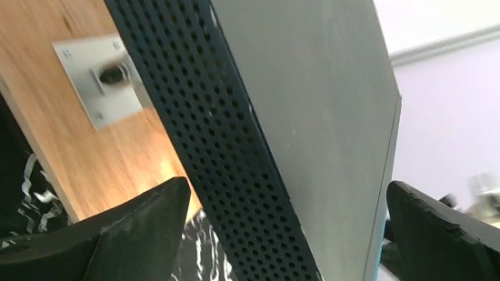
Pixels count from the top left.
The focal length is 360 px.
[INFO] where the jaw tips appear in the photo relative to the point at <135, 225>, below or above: above
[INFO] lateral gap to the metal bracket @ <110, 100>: left by 22.1 cm
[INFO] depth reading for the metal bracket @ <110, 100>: 43.0 cm
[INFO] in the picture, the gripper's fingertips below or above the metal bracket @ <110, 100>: below
